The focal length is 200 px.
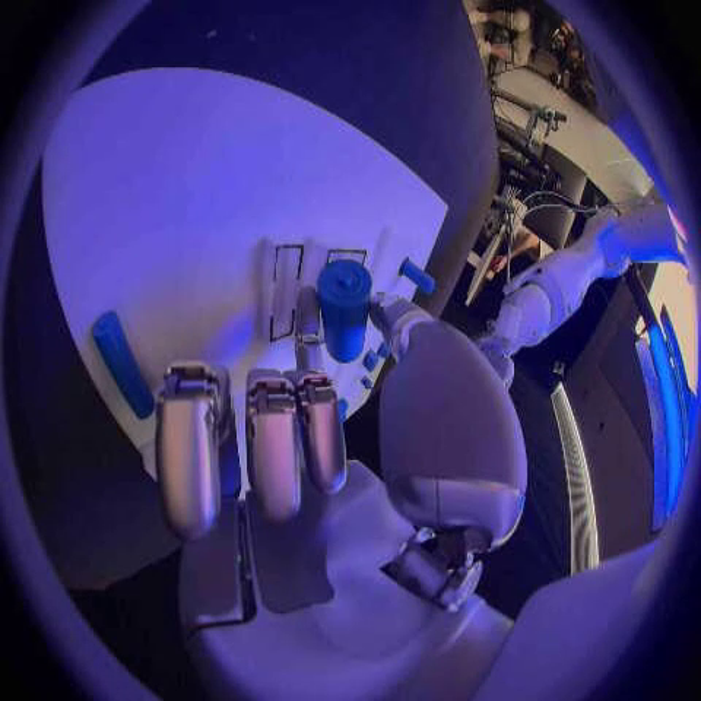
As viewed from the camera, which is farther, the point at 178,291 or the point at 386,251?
the point at 386,251

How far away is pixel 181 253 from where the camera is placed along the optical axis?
70mm

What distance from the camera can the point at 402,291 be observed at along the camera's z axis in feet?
0.89

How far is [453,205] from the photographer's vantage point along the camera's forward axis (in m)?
0.27

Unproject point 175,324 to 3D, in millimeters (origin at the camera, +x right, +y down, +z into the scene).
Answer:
(-92, -11, 83)

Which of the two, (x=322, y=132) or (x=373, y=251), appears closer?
(x=322, y=132)

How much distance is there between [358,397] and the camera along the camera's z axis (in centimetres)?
40.3

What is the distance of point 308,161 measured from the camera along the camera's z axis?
0.304 feet

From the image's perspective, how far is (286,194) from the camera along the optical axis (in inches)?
3.76

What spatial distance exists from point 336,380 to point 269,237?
0.627 ft

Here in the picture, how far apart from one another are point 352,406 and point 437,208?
0.33 meters

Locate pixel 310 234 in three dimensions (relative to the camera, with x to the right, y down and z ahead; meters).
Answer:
(-0.024, -0.061, 0.121)

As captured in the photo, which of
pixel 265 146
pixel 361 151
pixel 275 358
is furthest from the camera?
pixel 275 358

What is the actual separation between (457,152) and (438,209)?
0.08 meters

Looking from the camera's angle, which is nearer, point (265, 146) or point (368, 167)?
point (265, 146)

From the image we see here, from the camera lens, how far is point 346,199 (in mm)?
126

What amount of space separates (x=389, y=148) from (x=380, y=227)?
2.29 inches

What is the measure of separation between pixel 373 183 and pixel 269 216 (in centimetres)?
8.8

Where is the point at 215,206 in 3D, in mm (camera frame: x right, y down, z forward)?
(-62, -54, 72)

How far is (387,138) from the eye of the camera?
11.8 cm

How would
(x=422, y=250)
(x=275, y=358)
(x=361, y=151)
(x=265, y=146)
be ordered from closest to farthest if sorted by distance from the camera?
(x=265, y=146)
(x=361, y=151)
(x=275, y=358)
(x=422, y=250)

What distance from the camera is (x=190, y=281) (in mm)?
80

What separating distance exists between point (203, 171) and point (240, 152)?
1.9 centimetres
